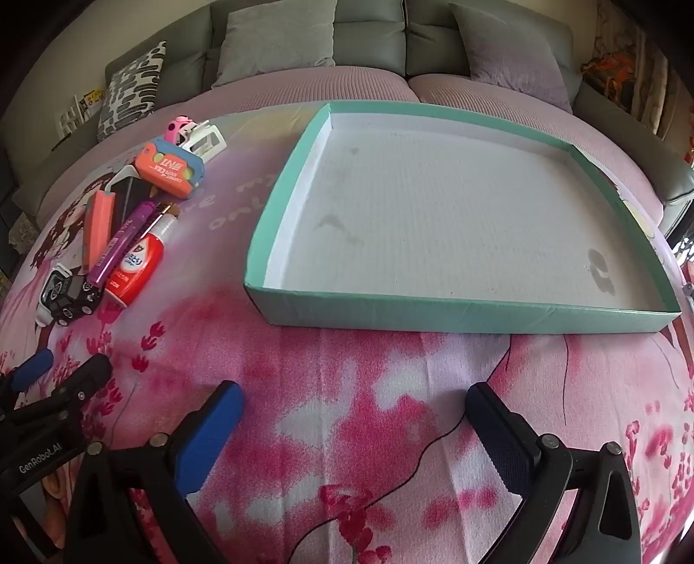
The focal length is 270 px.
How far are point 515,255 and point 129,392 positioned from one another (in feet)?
0.772

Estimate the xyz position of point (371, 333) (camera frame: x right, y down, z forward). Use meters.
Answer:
(0.009, 0.012, 0.119)

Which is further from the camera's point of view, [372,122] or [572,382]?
[372,122]

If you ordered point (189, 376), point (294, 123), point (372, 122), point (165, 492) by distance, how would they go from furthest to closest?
point (294, 123), point (372, 122), point (189, 376), point (165, 492)

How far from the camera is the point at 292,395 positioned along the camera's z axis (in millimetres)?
105

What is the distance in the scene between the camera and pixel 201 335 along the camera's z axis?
120mm

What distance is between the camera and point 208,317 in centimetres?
12.6

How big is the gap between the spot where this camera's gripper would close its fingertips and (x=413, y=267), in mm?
65

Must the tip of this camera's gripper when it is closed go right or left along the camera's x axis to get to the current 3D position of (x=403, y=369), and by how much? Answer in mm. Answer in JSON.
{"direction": "right", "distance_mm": 21}

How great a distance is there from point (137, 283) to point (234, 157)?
163mm

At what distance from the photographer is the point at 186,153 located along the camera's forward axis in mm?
178

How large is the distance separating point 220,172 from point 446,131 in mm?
229

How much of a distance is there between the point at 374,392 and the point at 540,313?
0.258 feet

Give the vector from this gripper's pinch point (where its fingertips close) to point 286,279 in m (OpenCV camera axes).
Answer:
(-0.035, -0.051, 0.006)

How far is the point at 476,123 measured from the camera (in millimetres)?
208

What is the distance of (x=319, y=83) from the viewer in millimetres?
410

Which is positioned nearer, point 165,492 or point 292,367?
point 165,492

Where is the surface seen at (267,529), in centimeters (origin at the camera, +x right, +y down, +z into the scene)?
(-3.4, 8.9, 7.5)

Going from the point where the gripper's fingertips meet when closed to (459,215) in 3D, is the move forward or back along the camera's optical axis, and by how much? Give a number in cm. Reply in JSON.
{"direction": "forward", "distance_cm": 2.5}

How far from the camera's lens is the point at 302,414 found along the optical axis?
0.101 metres

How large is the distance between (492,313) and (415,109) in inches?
8.97

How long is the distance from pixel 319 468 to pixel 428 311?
75 mm

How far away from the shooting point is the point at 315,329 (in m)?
0.120

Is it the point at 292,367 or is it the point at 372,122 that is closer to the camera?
the point at 292,367

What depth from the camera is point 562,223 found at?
154 millimetres

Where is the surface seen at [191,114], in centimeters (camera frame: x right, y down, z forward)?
(-35.4, -42.5, 39.6)

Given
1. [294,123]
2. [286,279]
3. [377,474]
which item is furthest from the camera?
[294,123]
